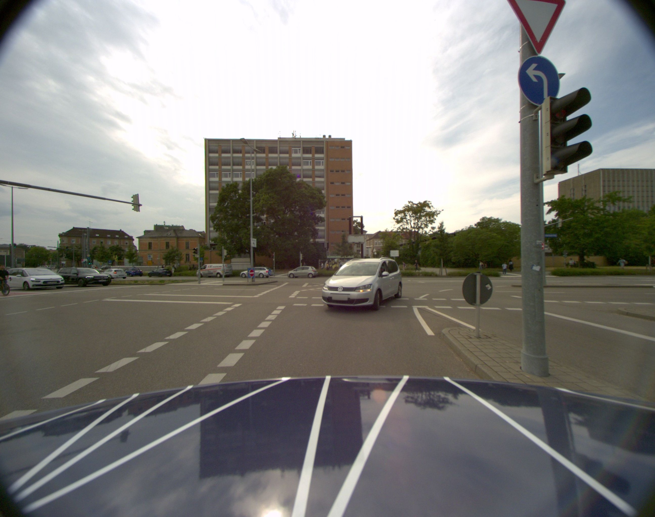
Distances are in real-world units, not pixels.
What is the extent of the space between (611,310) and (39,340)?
15.9m

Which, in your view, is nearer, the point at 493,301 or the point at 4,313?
the point at 493,301

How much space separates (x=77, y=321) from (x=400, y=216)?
6343 cm

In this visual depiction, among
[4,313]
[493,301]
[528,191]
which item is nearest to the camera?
[528,191]

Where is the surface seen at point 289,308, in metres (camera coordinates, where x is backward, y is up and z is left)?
(-8.44, -1.75, 1.44)

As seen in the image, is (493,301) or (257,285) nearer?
(493,301)

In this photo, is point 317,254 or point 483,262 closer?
point 483,262

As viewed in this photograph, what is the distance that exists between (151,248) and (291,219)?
6549 centimetres

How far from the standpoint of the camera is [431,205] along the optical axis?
57254 millimetres

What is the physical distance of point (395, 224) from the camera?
6063 centimetres

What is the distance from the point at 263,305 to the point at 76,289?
19.5 metres

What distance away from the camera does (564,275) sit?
26.1m

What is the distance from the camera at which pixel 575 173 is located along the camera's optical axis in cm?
241

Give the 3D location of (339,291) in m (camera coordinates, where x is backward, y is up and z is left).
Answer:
(-6.92, -0.92, -0.32)

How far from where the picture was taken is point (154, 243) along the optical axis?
77.6 metres

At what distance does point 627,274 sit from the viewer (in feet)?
83.6

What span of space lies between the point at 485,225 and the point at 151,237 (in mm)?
93290

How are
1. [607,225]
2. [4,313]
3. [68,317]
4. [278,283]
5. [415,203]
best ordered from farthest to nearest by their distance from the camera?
[415,203]
[607,225]
[278,283]
[4,313]
[68,317]

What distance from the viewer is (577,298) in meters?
9.95

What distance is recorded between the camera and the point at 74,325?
6.80 m

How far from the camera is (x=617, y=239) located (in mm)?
30885

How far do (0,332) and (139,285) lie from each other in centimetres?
1632

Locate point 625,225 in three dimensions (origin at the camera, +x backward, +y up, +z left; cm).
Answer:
(-3084, 478, -3975)
